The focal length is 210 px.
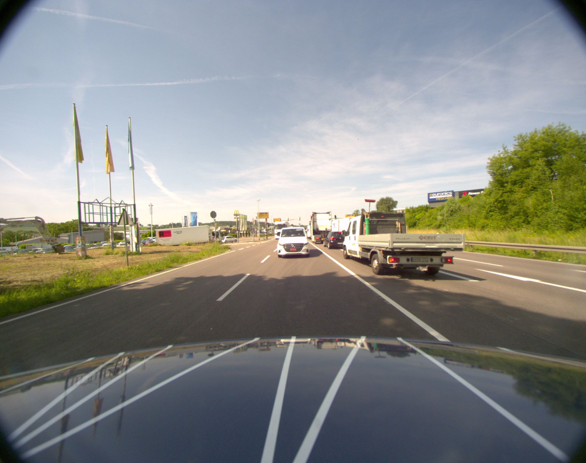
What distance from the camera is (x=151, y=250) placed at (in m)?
20.9

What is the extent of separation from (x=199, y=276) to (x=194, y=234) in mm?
26331

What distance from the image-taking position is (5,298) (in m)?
6.24

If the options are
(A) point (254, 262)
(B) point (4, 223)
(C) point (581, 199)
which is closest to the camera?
(A) point (254, 262)

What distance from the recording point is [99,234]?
76.8 m

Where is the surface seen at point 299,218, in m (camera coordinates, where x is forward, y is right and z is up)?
(69.45, 1.87, 5.10)

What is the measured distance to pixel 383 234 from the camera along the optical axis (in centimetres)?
861

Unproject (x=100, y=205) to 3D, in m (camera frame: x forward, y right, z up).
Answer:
(17.41, -16.41, 2.42)

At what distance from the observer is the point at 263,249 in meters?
20.6

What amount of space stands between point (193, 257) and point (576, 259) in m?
21.0

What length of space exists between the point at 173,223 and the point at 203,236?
21995mm

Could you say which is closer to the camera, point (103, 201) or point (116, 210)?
point (103, 201)

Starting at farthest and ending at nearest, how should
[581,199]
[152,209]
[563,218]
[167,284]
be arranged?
[152,209] → [563,218] → [581,199] → [167,284]

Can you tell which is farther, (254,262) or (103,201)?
(103,201)

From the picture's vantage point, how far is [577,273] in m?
7.88

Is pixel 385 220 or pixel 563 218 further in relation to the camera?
pixel 563 218

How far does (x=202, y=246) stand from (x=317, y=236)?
14045 mm

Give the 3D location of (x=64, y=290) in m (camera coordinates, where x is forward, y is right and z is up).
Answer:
(5.56, -6.19, -1.52)

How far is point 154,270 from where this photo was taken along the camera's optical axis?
9.65 metres

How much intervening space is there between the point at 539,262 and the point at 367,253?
34.4ft

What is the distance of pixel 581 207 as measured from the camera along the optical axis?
57.3 feet

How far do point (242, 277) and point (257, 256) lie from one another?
6785mm

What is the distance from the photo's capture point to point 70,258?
1526cm
